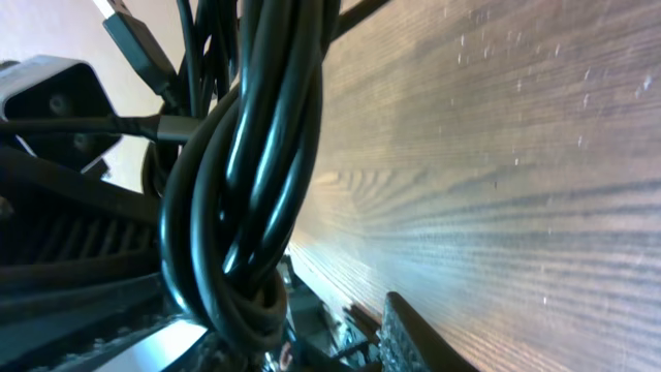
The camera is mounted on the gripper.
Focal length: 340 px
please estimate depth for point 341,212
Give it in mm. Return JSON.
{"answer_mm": 459}
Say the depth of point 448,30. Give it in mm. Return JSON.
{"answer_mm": 212}
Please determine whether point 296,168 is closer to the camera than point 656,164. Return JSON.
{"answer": true}
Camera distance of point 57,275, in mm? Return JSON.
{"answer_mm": 75}
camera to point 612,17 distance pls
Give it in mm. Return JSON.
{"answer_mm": 134}
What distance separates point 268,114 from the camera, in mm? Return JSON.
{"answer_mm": 68}
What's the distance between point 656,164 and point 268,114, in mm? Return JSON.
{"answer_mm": 157}
